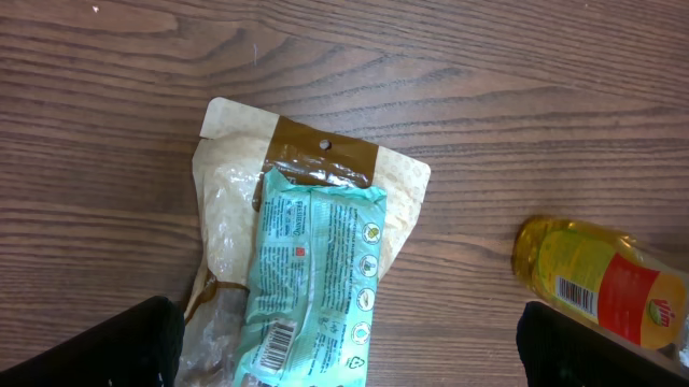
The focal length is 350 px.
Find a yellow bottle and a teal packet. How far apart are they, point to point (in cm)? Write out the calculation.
Yellow bottle: pixel (596, 274), depth ≈ 21.4 cm
Teal packet: pixel (303, 348), depth ≈ 19.7 cm
Gap across the image ≈ 18.4 cm
Depth gap = 21.4 - 19.7 = 1.7 cm
Total distance = sqrt(gap across the image^2 + depth gap^2) = sqrt(18.4^2 + 1.7^2) = 18.5 cm
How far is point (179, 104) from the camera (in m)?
0.217
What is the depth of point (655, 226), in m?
0.292
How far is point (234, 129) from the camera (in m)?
0.220
